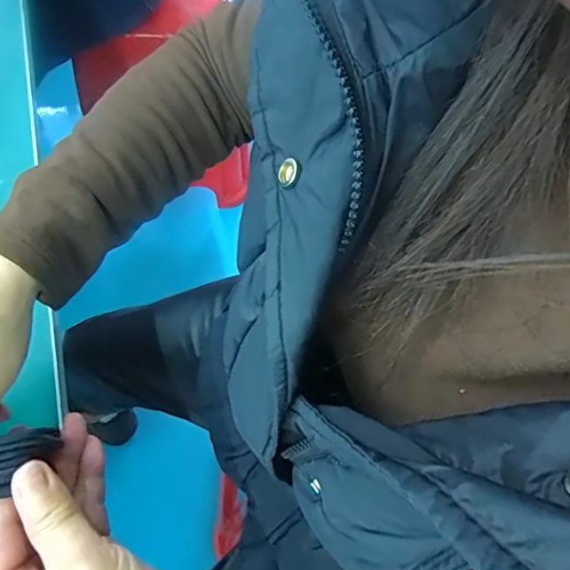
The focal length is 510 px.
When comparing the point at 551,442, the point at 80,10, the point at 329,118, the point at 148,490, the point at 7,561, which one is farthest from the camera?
the point at 148,490

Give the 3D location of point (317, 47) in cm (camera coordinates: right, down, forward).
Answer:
(1.1, -8.4, 17.2)

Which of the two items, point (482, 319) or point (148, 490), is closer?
point (482, 319)

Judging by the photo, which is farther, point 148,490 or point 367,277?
point 148,490

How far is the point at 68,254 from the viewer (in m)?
0.260

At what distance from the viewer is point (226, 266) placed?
1036mm

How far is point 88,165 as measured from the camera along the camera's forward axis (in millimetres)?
265

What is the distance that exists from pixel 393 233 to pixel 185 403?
445 mm

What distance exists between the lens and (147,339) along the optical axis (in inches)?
23.10

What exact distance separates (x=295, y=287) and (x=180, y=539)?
900mm

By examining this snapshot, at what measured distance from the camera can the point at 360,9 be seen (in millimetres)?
165

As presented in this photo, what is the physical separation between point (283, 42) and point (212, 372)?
32.2 centimetres

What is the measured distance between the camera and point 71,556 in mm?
210

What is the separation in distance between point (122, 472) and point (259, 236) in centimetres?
84.9

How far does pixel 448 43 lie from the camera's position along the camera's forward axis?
16.1cm

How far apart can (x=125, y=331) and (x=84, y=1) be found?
1.718ft

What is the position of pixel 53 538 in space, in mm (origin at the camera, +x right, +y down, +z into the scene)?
(-96, 103, 215)

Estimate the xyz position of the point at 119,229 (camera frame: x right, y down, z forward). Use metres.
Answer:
(-0.097, -0.033, 0.289)

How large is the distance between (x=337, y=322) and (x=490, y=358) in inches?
2.22

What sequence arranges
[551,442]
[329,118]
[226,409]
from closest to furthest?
[551,442]
[329,118]
[226,409]

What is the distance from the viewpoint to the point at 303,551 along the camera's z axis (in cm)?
37.0

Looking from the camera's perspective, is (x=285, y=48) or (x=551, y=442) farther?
(x=285, y=48)

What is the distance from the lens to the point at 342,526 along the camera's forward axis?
8.42 inches
